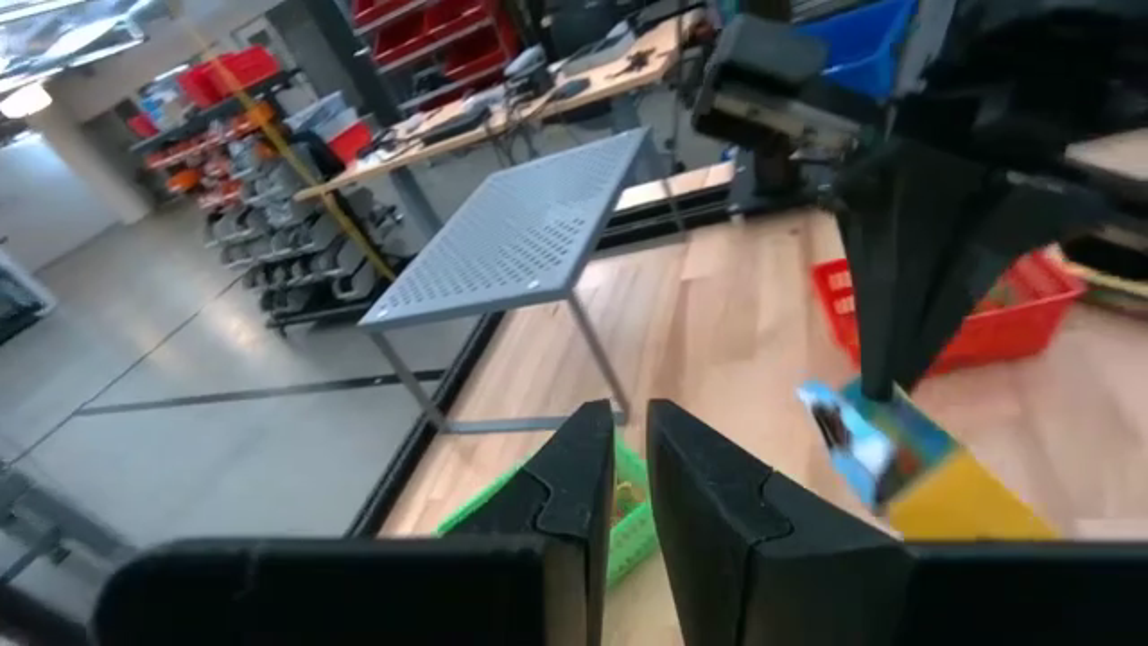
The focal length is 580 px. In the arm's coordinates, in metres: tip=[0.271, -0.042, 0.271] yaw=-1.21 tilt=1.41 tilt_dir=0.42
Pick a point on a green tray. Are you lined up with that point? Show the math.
Green tray: pixel (632, 535)
Where the gripper would land, going straight down: below the picture
Gap right in the picture ~ -0.066 m
Gap up in the picture ~ 0.182 m
Picture right, in the arm's axes = (cos(yaw), sin(yaw)) = (cos(-1.21), sin(-1.21)) = (0.353, -0.936)
Picture up, in the arm's axes = (-sin(yaw), cos(yaw)) = (0.936, 0.353)
Move = gap right * picture right + gap up * picture up = -0.066 * (0.353, -0.936) + 0.182 * (0.936, 0.353) = (0.147, 0.126) m
Target = tip + move = (0.271, -0.042) + (0.147, 0.126) = (0.418, 0.084) m
Length of the move = sqrt(0.147**2 + 0.126**2) = 0.194 m
Lined up (within 0.02 m)? 0.194 >= 0.02, so no
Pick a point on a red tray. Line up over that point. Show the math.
Red tray: pixel (1007, 332)
Where the gripper would land, going straight down: below the picture
Gap right in the picture ~ 0.219 m
Gap up in the picture ~ 0.260 m
Picture right, in the arm's axes = (cos(yaw), sin(yaw)) = (cos(-1.21), sin(-1.21)) = (0.353, -0.936)
Picture up, in the arm's axes = (-sin(yaw), cos(yaw)) = (0.936, 0.353)
Move = gap right * picture right + gap up * picture up = 0.219 * (0.353, -0.936) + 0.260 * (0.936, 0.353) = (0.321, -0.113) m
Target = tip + move = (0.271, -0.042) + (0.321, -0.113) = (0.592, -0.155) m
Length of the move = sqrt(0.321**2 + (-0.113)**2) = 0.340 m
Already lined up (within 0.02 m)? 0.340 >= 0.02, so no
